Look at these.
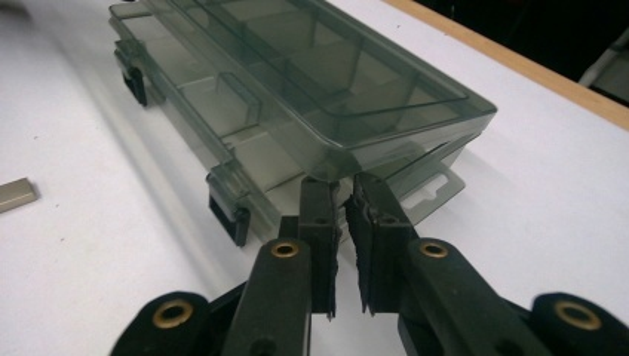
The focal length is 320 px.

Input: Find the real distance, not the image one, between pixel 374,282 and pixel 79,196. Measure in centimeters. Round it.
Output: 15
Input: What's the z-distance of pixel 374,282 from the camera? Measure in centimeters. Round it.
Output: 8
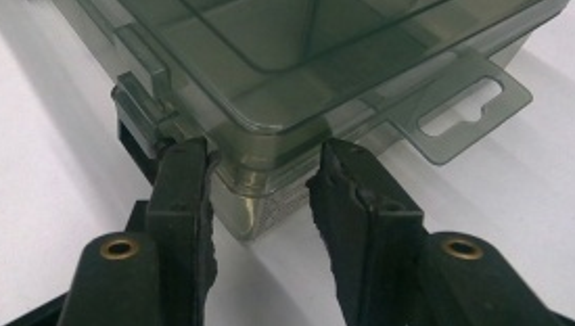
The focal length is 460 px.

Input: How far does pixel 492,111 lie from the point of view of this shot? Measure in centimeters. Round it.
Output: 13
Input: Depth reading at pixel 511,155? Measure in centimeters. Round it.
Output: 17
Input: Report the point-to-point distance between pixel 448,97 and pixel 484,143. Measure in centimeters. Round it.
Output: 6
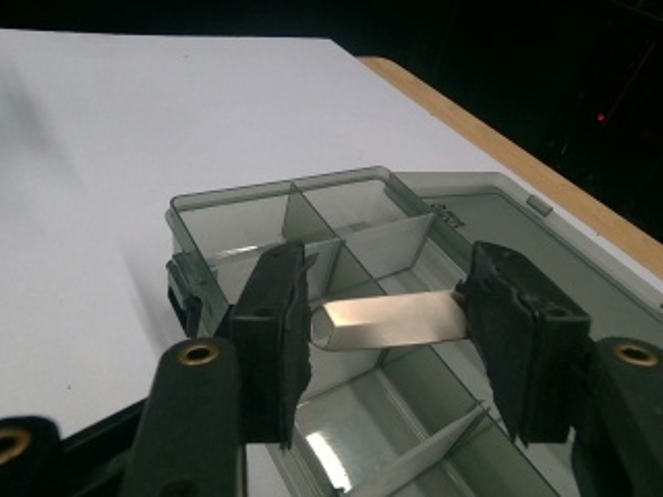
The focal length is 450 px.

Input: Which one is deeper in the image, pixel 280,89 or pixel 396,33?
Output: pixel 396,33
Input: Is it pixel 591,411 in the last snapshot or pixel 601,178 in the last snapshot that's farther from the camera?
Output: pixel 601,178 in the last snapshot
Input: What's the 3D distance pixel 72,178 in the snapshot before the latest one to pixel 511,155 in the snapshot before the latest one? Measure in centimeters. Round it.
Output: 15
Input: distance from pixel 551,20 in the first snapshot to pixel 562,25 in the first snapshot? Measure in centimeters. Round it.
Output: 6
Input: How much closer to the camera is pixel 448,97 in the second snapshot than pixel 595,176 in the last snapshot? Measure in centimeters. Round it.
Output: 168
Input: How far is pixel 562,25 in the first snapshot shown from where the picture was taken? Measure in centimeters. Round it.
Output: 142
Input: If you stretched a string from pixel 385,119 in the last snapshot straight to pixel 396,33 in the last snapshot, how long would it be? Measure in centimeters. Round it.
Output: 96
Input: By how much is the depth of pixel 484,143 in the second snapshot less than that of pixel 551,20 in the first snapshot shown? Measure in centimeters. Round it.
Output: 124
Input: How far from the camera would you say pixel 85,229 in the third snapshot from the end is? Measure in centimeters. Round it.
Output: 14
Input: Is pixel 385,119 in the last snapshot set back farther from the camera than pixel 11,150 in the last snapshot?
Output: Yes
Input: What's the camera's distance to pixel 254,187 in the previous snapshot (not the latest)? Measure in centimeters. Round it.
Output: 9
